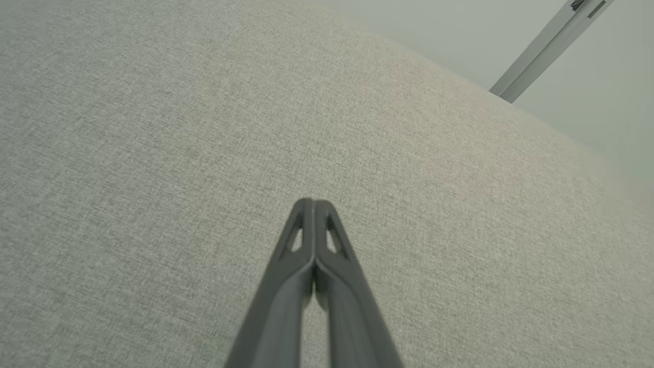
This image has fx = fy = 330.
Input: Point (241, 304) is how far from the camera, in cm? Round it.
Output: 15
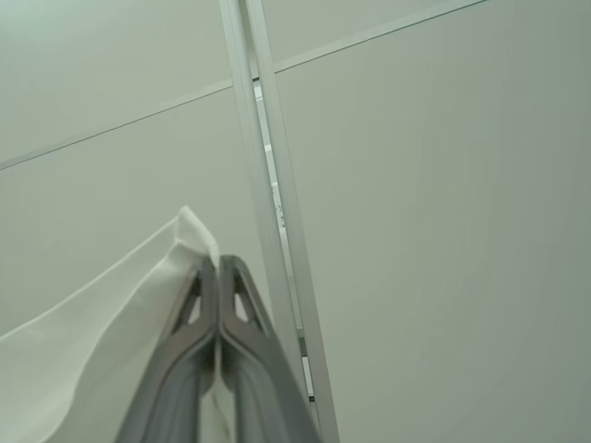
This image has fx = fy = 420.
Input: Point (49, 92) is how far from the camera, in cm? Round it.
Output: 75
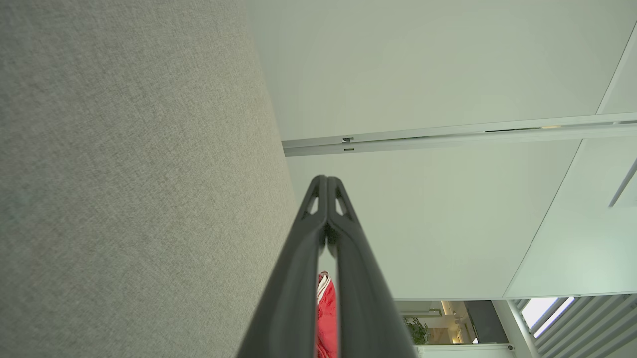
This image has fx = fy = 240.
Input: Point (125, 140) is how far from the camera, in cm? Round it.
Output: 14
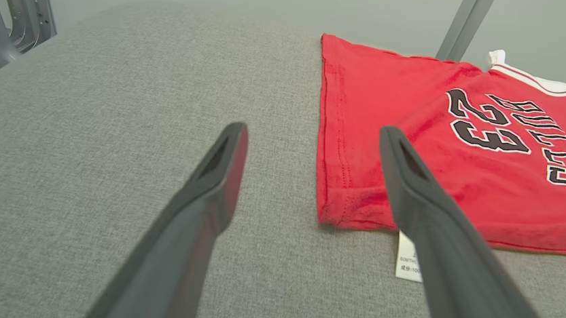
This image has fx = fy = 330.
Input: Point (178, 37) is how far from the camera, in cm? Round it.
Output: 37
